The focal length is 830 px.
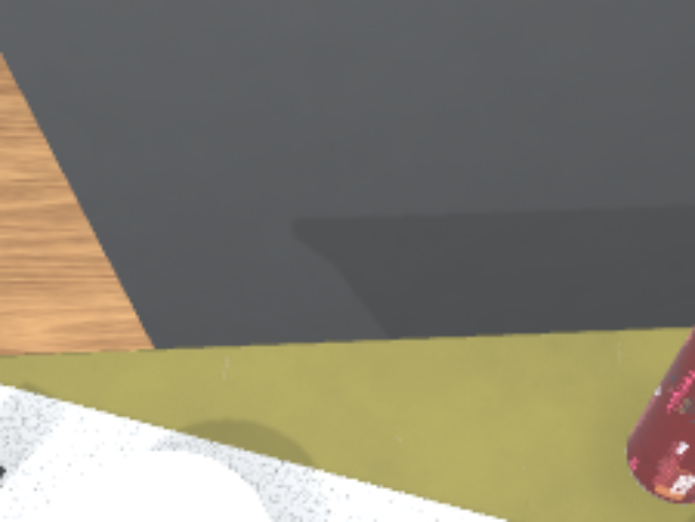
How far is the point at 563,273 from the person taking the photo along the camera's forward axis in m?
0.964

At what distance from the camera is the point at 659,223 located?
889 millimetres

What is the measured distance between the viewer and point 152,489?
42.7cm

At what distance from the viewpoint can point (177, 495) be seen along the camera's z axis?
426 millimetres

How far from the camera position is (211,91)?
0.737 metres
